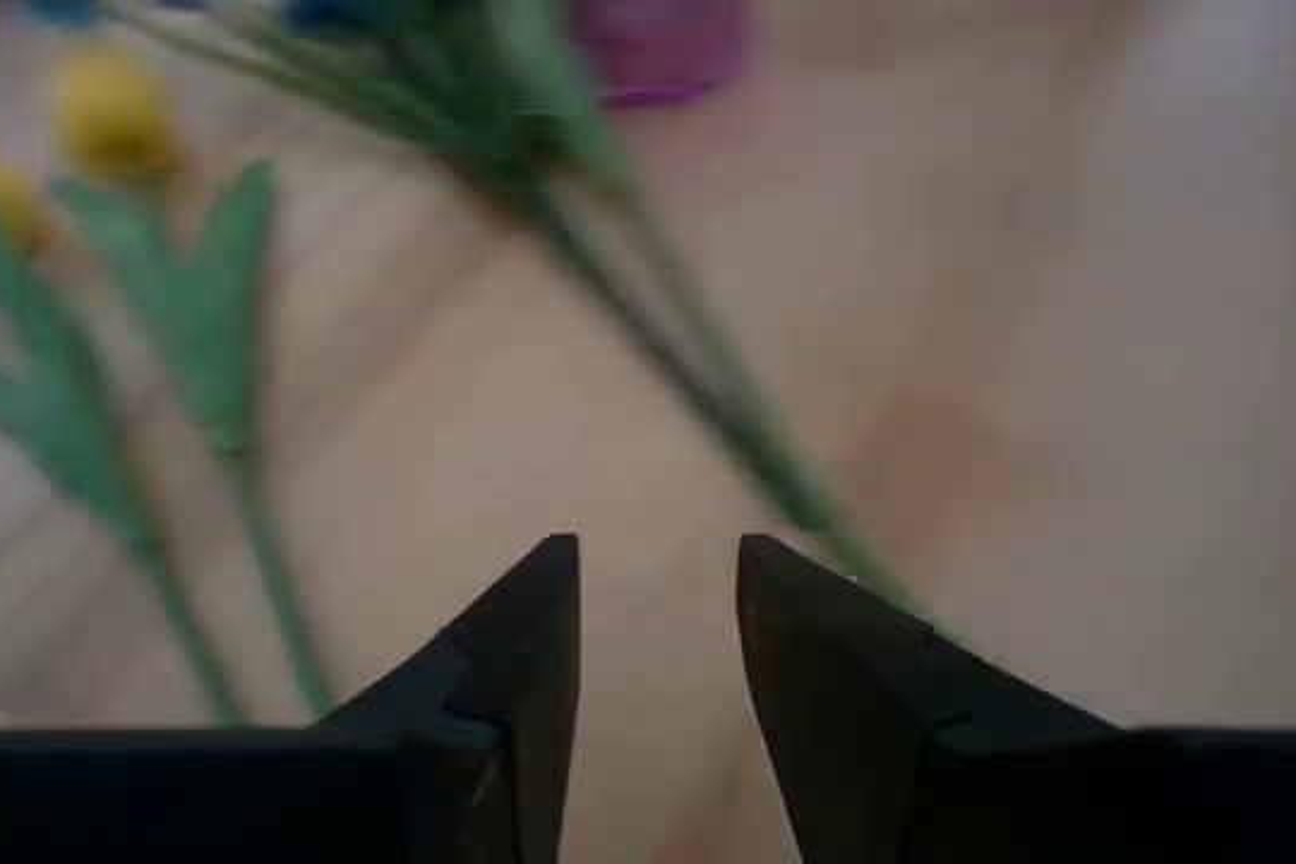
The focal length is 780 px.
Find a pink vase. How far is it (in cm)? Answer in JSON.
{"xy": [666, 46], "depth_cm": 22.1}
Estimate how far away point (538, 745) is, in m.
0.072
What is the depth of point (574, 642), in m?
0.093
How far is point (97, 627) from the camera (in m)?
0.173
